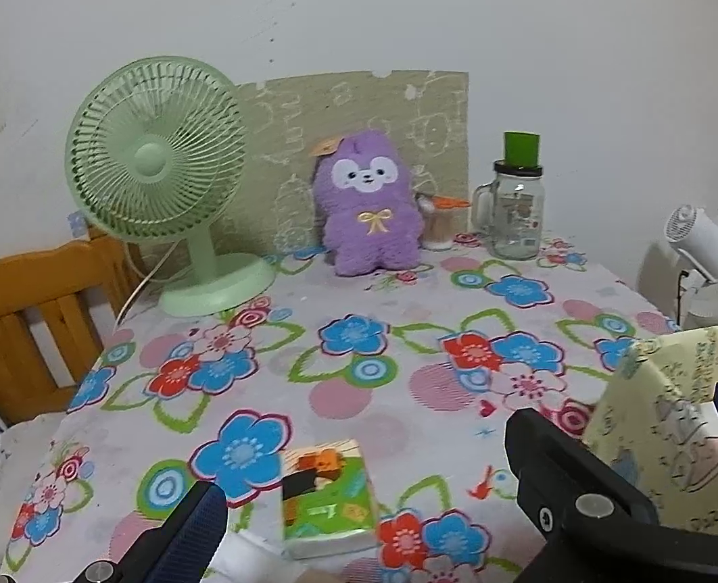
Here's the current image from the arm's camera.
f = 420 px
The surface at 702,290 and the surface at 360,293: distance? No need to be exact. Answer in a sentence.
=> They're about 28 in apart.
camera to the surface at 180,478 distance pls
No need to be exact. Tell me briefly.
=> Roughly 11 in.
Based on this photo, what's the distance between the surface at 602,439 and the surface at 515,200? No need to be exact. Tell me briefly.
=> 16 in
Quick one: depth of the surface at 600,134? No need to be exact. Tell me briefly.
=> 26 in.
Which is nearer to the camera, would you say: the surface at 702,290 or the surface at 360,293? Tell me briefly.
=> The surface at 360,293.
